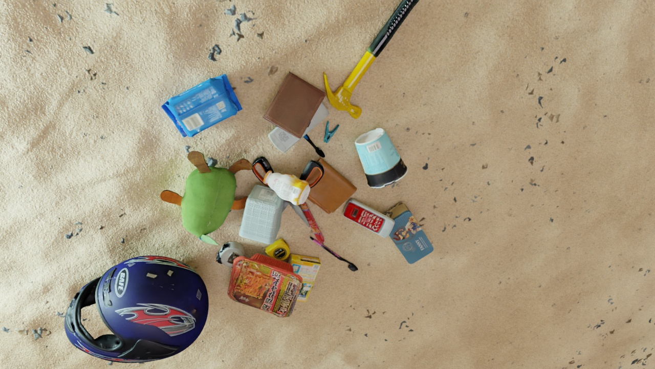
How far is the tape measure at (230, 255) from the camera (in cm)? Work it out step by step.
Opposite edges: (219, 263), (240, 243)
Physical span ≈ 7.5 cm
Span in pixels = sqrt((240 - 219)^2 + (263 - 243)^2) = 29 px
Focal length ≈ 470 px
Distance from the camera = focal length * physical span / span in pixels = 470 * 7.5 / 29 = 121.6 cm
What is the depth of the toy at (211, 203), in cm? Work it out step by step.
Opposite edges: (245, 158), (192, 234)
Physical span ≈ 21.9 cm
Span in pixels = sqrt((245 - 192)^2 + (234 - 158)^2) = 93 px
Distance from the camera = focal length * physical span / span in pixels = 470 * 21.9 / 93 = 110.7 cm
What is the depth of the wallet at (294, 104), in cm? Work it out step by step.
Opposite edges: (307, 82), (281, 128)
Physical span ≈ 12.1 cm
Span in pixels = sqrt((307 - 281)^2 + (128 - 82)^2) = 53 px
Distance from the camera = focal length * physical span / span in pixels = 470 * 12.1 / 53 = 107.3 cm
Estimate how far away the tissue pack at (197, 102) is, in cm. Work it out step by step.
Opposite edges: (171, 120), (233, 90)
Physical span ≈ 15.1 cm
Span in pixels = sqrt((233 - 171)^2 + (120 - 90)^2) = 69 px
Distance from the camera = focal length * physical span / span in pixels = 470 * 15.1 / 69 = 102.9 cm
